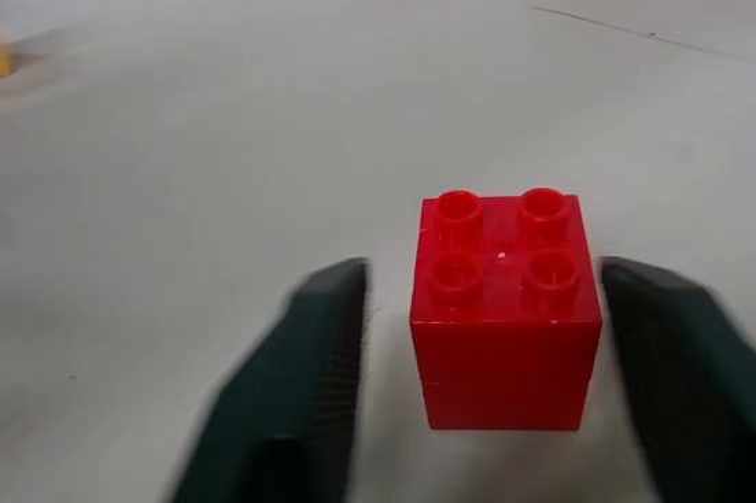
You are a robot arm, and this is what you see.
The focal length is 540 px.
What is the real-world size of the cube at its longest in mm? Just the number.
46
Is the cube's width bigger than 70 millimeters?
No.
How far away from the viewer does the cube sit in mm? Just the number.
89
